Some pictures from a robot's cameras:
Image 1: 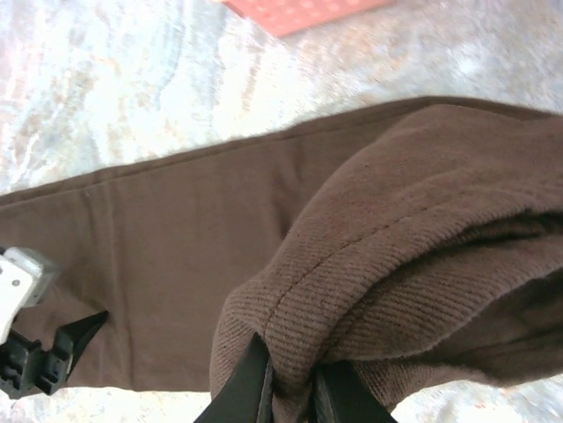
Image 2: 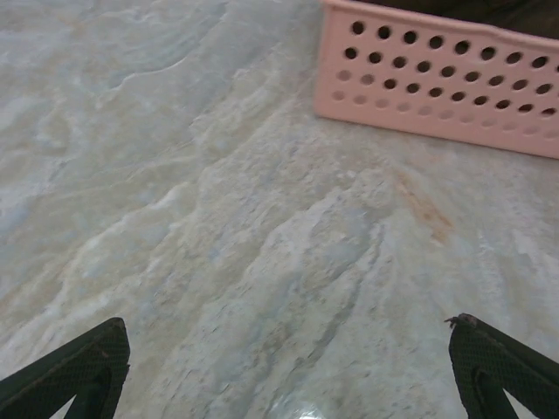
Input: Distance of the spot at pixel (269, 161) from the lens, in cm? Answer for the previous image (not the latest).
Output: 30.4
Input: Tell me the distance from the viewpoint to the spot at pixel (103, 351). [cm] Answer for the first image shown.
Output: 39.8
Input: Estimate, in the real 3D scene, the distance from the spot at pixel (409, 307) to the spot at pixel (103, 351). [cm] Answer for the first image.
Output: 41.9
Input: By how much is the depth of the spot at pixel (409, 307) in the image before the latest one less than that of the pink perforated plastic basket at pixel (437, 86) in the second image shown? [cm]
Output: 13.0
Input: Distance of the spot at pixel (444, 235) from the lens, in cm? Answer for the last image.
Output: 20.1
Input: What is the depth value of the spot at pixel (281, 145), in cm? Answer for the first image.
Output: 29.9
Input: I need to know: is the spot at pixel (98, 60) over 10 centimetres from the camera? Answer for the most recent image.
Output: yes
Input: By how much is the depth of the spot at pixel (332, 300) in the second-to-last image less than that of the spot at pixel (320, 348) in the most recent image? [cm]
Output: 7.6
